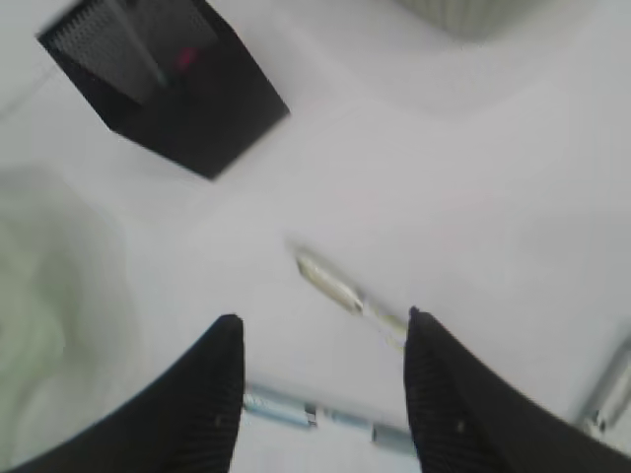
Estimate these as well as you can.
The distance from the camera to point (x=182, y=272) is 30.8 centimetres.
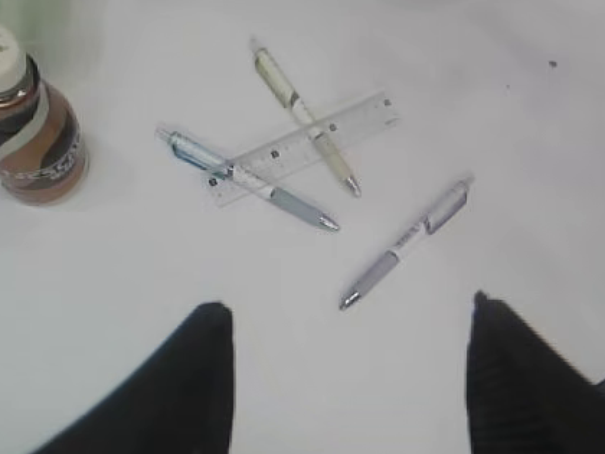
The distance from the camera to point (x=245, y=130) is 53.0 centimetres.
